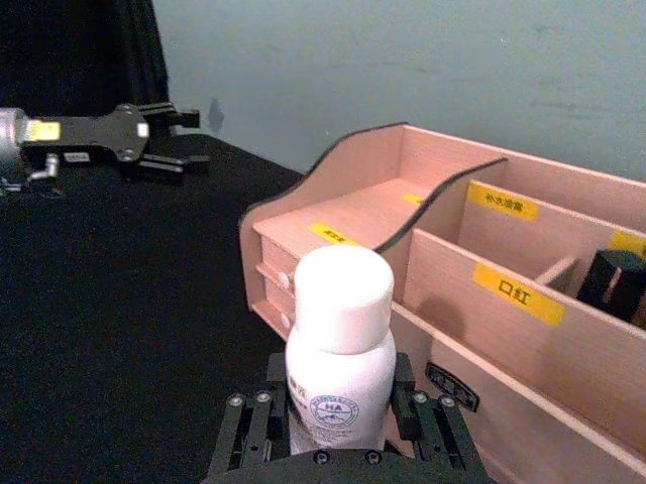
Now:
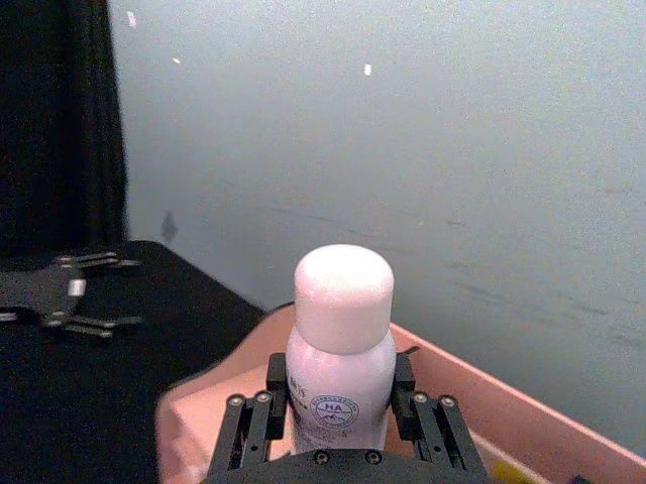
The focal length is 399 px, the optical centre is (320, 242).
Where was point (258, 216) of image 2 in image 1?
[310, 78]
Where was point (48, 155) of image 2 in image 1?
[88, 49]
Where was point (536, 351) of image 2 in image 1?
[639, 164]
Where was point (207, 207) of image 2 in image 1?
[254, 82]
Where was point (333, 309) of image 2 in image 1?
moved
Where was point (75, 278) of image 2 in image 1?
[139, 122]
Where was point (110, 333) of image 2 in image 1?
[182, 169]
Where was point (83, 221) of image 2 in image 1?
hidden
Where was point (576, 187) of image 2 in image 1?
out of view
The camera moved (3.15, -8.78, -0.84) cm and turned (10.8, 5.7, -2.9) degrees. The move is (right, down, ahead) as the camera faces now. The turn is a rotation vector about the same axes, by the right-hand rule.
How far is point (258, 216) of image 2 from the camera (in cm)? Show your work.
In image 1: (310, 78)
Lens distortion: small
Corrected for the turn = (310, 78) rotated by (-10.8, -5.7, 2.9) degrees = (278, 159)
Parallax in y = 159 - 216 = -57 px
Pixels from centre = 159 - 242 = -83 px
Depth = (focal length * move down - pixels from centre * move ahead) / parallax = (399 * (-8.78) - (-83) * (-0.84)) / (-57) = (-3503.22 - 69.72) / (-57) = -3572.94 / (-57) = 62.7 cm
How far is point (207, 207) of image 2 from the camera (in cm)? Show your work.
In image 1: (254, 82)
Lens distortion: small
Corrected for the turn = (254, 82) rotated by (-10.8, -5.7, 2.9) degrees = (223, 158)
Parallax in y = 158 - 207 = -49 px
Pixels from centre = 158 - 242 = -84 px
Depth = (focal length * move down - pixels from centre * move ahead) / parallax = (399 * (-8.78) - (-84) * (-0.84)) / (-49) = (-3503.22 - 70.56) / (-49) = -3573.78 / (-49) = 72.9 cm
